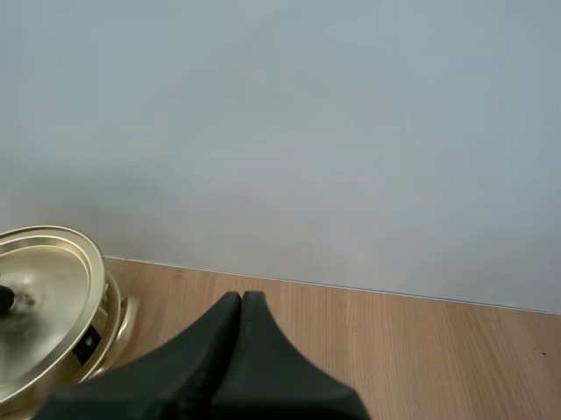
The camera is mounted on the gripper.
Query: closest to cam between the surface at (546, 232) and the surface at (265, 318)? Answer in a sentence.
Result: Depth-wise, of the surface at (546, 232) and the surface at (265, 318), the nearer is the surface at (265, 318).
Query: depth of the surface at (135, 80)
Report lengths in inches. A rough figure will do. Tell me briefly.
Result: The depth of the surface at (135, 80) is 10 inches.
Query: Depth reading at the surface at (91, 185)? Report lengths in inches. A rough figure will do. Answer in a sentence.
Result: In this image, the depth of the surface at (91, 185) is roughly 13 inches.
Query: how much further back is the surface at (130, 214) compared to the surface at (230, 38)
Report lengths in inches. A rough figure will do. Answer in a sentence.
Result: The depth of the surface at (130, 214) exceeds that of the surface at (230, 38) by 6 inches.
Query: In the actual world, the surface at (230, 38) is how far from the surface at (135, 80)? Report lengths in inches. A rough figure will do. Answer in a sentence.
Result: The surface at (230, 38) and the surface at (135, 80) are 3 inches apart.
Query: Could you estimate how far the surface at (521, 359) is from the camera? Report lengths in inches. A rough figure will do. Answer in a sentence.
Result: The photo places the surface at (521, 359) at a depth of 16 inches.
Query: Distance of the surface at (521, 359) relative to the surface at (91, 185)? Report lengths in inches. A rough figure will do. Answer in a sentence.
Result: The distance from the surface at (91, 185) to the surface at (521, 359) is 20 inches.
